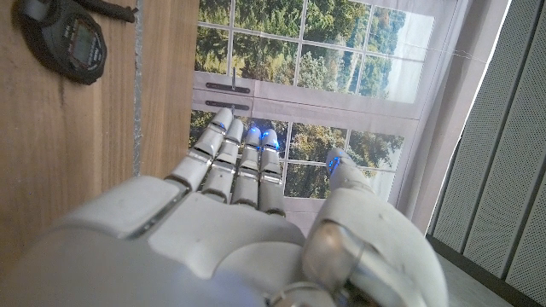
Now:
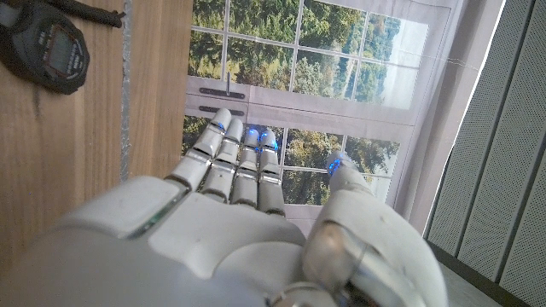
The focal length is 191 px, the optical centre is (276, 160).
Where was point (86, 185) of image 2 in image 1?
[103, 171]
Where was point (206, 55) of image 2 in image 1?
[212, 51]
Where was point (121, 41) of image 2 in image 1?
[134, 36]
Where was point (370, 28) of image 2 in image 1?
[375, 21]
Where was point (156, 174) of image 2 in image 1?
[164, 166]
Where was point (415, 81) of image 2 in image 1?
[421, 74]
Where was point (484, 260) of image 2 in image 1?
[490, 257]
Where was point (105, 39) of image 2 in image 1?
[120, 34]
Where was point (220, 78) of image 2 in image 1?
[226, 72]
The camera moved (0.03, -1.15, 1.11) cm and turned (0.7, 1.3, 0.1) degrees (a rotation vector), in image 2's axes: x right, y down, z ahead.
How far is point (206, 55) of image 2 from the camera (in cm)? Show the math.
Same point in image 1: (212, 51)
Lens distortion: small, but non-square pixels can throw off triangulation
Estimated depth ≈ 52.5 cm
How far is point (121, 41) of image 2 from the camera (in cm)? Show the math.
Same point in image 1: (134, 36)
Lens distortion: small, but non-square pixels can throw off triangulation
Estimated depth ≈ 25.8 cm
